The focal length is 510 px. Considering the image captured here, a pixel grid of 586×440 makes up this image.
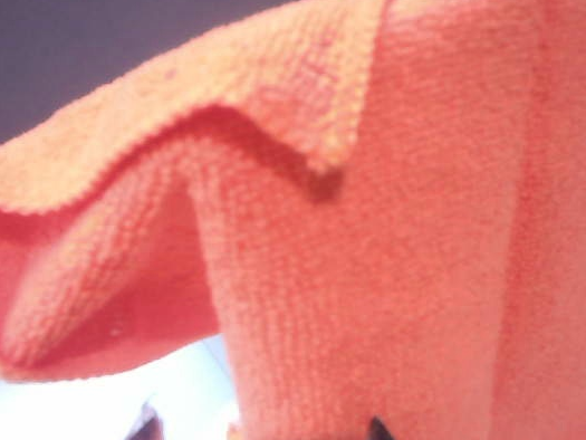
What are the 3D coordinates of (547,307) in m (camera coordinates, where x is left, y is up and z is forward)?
(-0.068, -0.023, 0.132)

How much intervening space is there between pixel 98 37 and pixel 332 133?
30.7cm

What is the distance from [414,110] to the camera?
90 millimetres

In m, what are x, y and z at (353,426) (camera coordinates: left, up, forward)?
(-0.011, -0.039, 0.095)

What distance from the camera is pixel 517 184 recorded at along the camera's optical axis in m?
0.11

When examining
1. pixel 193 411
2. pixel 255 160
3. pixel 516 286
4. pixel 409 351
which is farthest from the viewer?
pixel 193 411

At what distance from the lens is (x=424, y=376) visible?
106 mm

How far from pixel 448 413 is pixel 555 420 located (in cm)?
6.0

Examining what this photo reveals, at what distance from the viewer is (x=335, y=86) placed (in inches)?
3.19

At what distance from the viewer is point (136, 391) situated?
0.28 metres

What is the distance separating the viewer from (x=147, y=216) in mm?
78

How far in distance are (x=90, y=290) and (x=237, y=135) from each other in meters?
0.03

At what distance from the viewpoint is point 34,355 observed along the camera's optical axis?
0.08 metres

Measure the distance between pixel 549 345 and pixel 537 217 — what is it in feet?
0.14

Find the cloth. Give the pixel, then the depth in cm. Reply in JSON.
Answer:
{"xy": [391, 246], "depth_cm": 9.4}

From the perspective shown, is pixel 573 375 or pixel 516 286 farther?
pixel 573 375

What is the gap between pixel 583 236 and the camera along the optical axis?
0.427 ft

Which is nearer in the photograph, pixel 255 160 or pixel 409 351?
pixel 255 160
